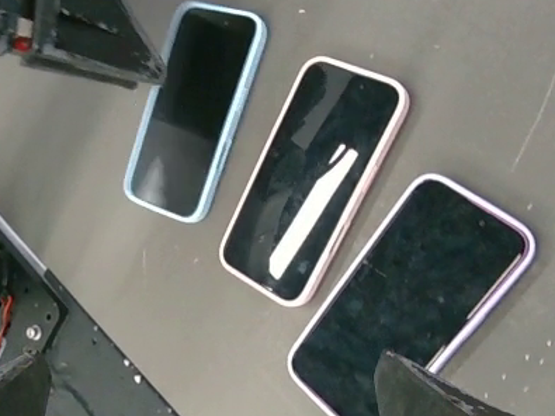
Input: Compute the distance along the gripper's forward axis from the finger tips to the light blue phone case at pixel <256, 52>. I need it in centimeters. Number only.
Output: 28.7
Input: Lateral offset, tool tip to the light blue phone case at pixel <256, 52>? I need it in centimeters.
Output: 2.6 to the right
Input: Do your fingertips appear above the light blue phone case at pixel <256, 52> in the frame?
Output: no
